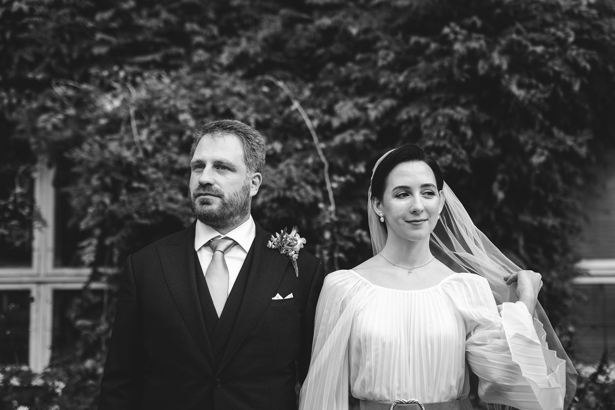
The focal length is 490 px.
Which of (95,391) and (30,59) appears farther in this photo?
(30,59)

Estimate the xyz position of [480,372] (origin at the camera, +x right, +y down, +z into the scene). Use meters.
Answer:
(0.80, 0.77, 2.25)

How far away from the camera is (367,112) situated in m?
4.19

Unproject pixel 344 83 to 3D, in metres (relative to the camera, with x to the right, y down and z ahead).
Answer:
(0.34, -1.13, 4.54)

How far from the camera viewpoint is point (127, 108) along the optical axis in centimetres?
427

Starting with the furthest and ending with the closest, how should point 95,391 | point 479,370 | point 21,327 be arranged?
point 21,327
point 95,391
point 479,370

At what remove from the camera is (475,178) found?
4148 mm

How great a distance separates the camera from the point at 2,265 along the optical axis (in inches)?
188

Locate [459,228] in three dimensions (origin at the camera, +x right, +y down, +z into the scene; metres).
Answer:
(0.86, 0.13, 2.74)

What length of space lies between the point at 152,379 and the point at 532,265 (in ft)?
10.7

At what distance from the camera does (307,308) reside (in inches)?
99.0

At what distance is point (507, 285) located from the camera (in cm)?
259

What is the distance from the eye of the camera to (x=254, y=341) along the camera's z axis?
230 centimetres

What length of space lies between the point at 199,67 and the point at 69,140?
1382 mm

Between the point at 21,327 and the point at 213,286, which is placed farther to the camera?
the point at 21,327

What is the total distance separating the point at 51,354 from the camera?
4.47 m

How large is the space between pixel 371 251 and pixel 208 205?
204cm

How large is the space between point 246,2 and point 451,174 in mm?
2635

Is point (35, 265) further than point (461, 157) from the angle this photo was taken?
Yes

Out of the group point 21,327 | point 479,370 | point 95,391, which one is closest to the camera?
point 479,370

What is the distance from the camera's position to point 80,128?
441cm

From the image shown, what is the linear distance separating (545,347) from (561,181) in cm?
245

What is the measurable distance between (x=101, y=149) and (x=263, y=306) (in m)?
2.57
